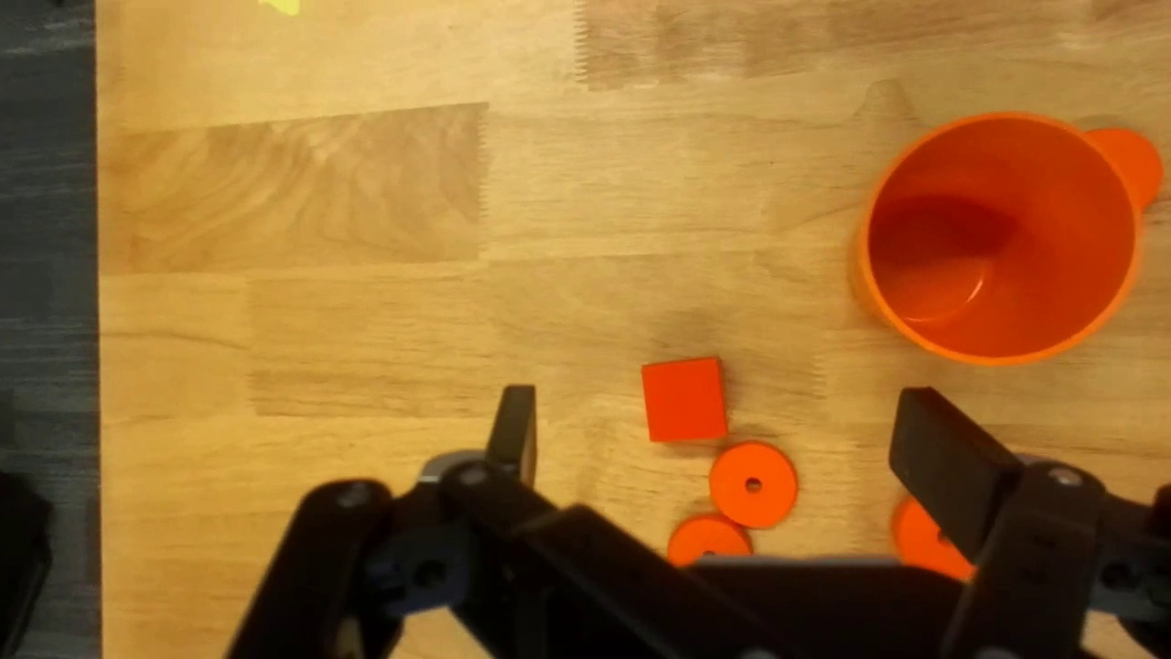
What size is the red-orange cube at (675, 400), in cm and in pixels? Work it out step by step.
True size ≈ 3.2 cm
Endpoints: (645, 404), (723, 396)
Apparent size = √((723 − 645)² + (404 − 396)²) = 78 px
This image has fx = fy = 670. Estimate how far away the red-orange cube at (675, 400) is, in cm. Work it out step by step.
Depth = focal length × true size / apparent size = 670 × 3.2 / 78 = 27.5 cm
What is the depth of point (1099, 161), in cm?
20.0
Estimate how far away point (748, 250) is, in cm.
29.9
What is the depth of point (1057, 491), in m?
0.11
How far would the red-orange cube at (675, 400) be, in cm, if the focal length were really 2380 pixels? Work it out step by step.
Depth = focal length × true size / apparent size = 2380 × 3.2 / 78 = 97.6 cm
